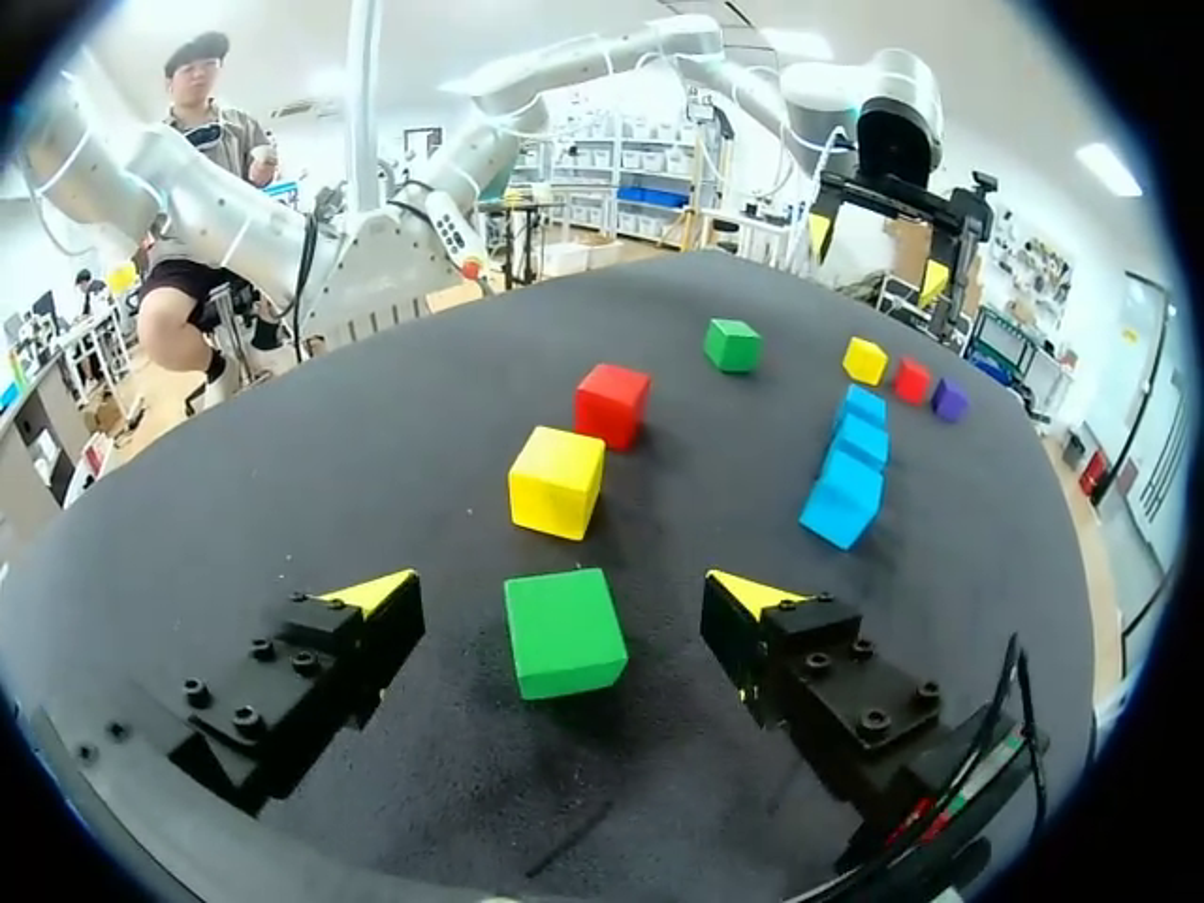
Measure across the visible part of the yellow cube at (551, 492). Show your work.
True size ≈ 4.1 cm
Edges: (541, 531), (567, 431)
Size in the image = sqrt((567 - 541)^2 + (531 - 431)^2) = 103 px
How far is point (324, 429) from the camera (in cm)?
19.9
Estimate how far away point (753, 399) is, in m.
0.250
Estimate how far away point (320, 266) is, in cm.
44.1
